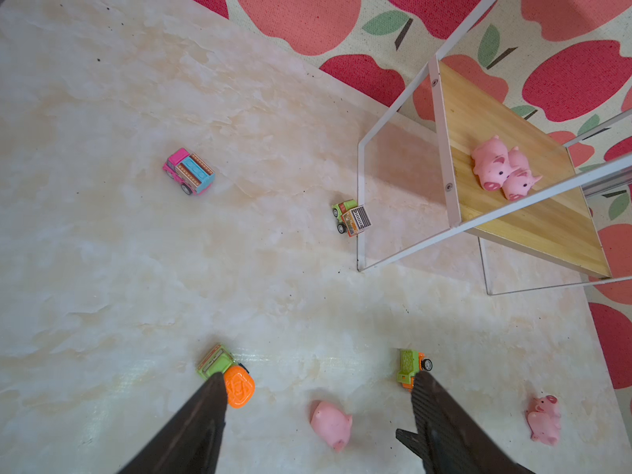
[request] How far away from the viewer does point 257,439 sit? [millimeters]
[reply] 257 millimeters
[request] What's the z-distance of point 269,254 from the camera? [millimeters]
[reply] 315 millimeters
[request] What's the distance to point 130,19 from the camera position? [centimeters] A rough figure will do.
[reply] 32 centimeters
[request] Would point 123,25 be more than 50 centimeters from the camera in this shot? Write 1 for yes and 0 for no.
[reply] 0
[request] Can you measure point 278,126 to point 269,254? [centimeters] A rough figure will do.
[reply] 18 centimeters
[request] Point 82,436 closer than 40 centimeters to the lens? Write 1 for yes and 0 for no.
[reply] 1
